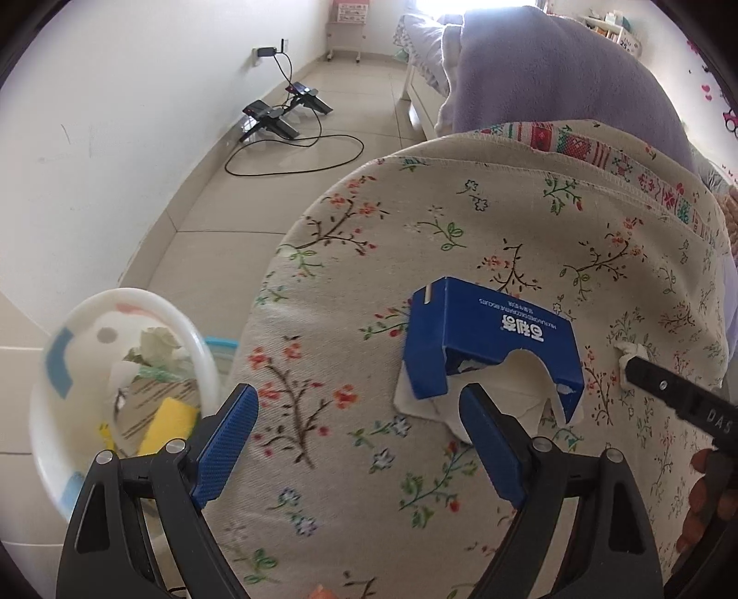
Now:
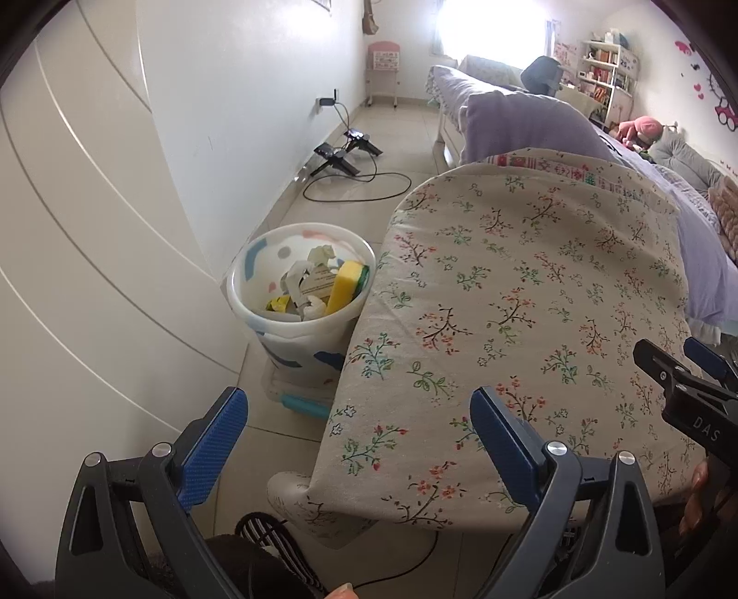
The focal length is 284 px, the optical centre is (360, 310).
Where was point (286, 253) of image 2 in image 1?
[110, 336]
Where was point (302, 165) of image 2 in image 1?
[227, 129]
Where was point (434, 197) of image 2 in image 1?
[373, 209]
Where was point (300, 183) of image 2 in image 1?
[224, 152]
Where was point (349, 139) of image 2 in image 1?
[292, 95]
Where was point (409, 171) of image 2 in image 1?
[363, 132]
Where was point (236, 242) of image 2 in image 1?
[120, 255]
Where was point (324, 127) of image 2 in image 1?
[265, 81]
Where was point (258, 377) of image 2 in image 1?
hidden
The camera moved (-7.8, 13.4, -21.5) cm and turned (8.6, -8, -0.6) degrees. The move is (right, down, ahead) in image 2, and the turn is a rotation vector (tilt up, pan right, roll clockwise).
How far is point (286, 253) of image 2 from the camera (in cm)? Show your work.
Match in image 1: (110, 336)
Lens distortion: too large to triangulate
Estimated depth: about 41.0 cm
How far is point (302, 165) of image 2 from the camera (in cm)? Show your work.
Match in image 1: (227, 129)
Lens distortion: too large to triangulate
Estimated depth: about 106.8 cm
